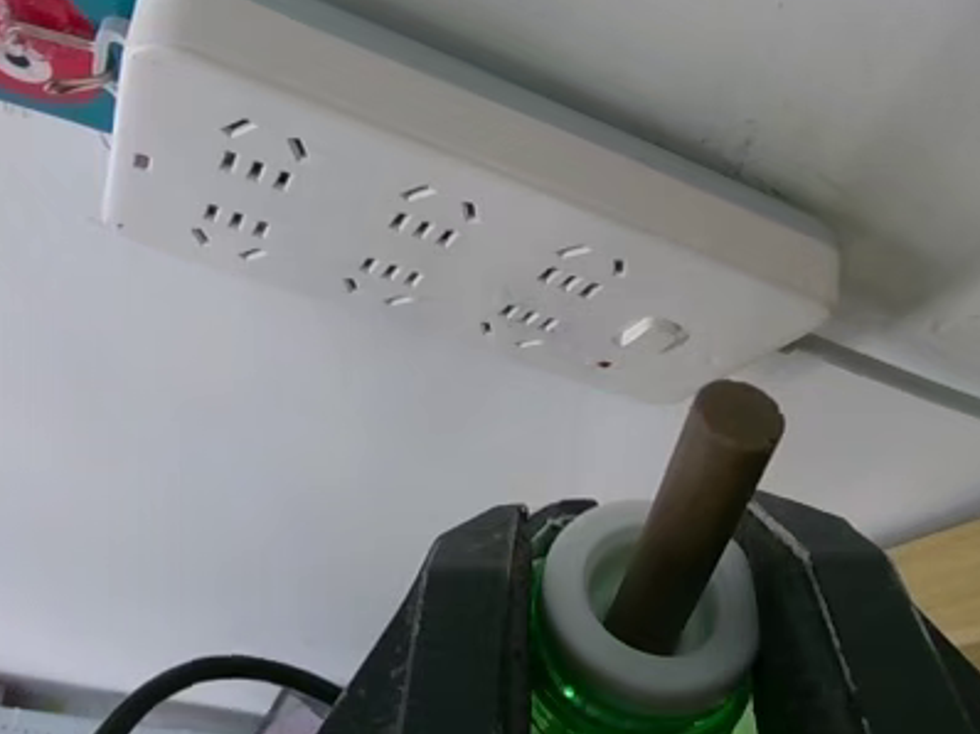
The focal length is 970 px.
What is the position of the power strip expressed in the camera frame? Axes: x right, y up, z backward. Answer in millimetres. (-51, 60, -205)
